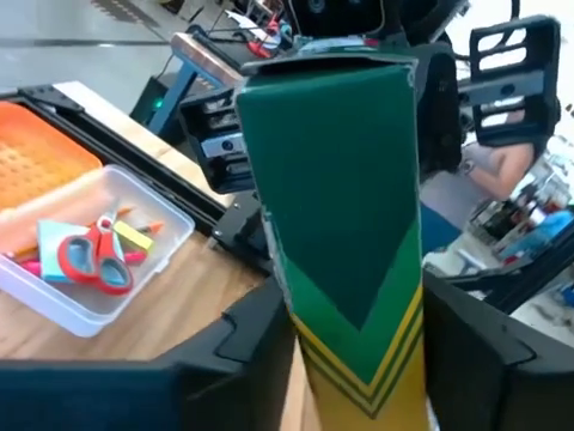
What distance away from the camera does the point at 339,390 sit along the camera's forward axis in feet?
0.283

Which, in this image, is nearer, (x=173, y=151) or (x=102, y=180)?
(x=102, y=180)

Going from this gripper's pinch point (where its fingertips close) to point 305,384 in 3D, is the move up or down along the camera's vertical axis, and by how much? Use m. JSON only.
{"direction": "down", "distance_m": 0.187}

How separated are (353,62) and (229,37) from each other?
221.5 cm

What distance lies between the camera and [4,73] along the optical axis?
7.309ft

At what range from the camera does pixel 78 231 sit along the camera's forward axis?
41.4 cm

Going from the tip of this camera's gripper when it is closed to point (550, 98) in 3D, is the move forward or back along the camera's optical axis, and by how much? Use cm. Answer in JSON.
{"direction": "forward", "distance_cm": 7.7}

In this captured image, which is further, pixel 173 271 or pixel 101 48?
pixel 101 48

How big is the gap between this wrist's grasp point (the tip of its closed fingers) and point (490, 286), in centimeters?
53.6

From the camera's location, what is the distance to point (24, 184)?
45.7cm

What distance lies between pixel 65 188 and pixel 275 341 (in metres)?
0.457

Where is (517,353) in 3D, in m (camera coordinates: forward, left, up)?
(0.058, -0.037, -0.022)

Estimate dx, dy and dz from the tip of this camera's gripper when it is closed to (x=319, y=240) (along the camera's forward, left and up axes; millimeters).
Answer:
(-34, 14, 15)

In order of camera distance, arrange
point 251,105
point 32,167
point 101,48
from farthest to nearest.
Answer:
point 101,48, point 32,167, point 251,105

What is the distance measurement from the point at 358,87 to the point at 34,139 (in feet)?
1.853

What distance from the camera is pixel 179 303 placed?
45.9 cm

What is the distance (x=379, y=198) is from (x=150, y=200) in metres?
0.502

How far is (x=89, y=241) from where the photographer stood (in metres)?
0.406

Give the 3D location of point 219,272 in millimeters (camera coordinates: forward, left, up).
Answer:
(543, 91, -78)

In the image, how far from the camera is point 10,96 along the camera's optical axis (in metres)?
0.547

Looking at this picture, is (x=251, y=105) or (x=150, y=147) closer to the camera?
(x=251, y=105)

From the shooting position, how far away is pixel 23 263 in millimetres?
371

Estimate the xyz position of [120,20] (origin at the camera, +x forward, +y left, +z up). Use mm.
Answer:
(4036, 1658, 1946)

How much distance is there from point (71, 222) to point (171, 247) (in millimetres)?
117

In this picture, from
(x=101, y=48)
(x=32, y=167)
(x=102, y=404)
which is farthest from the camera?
(x=101, y=48)

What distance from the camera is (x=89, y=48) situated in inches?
123.22

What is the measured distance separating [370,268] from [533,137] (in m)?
0.169
